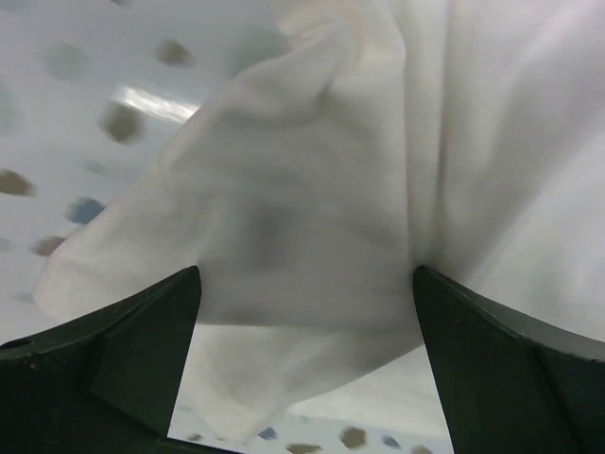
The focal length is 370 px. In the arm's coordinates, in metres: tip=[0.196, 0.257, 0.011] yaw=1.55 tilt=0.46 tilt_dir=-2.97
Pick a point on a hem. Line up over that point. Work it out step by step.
Hem: pixel (307, 323)
Spot straight below the gripper: (306, 277)
Offset right in the picture ≈ 0.000 m
Offset up in the picture ≈ -0.024 m
Picture right, in the arm's axes = (cos(yaw), sin(yaw)) = (cos(1.55), sin(1.55)) = (0.021, 1.000)
Picture up, in the arm's axes = (-sin(yaw), cos(yaw)) = (-1.000, 0.021)
Move = offset right · picture right + offset up · picture up = 0.000 · (0.021, 1.000) + (-0.024) · (-1.000, 0.021) = (0.024, -0.001) m
Goal = tip + move = (0.196, 0.257) + (0.024, -0.001) = (0.220, 0.256) m
Length of the move = √(0.024² + (-0.001)²) = 0.024 m
Lined up already (within 0.02 m)? 0.024 ≥ 0.02, so no
